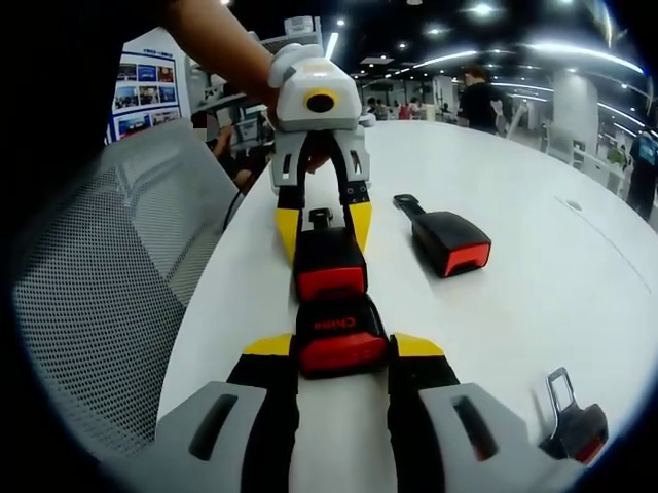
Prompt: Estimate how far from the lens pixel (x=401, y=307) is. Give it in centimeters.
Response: 15.0

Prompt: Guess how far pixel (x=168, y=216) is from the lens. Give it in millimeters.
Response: 212

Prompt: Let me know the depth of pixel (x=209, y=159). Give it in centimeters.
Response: 30.6

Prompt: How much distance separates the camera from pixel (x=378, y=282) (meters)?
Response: 0.173

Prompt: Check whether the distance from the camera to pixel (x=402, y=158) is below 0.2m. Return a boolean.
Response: False

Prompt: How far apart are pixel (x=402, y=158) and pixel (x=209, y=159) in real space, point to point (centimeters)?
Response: 40.2

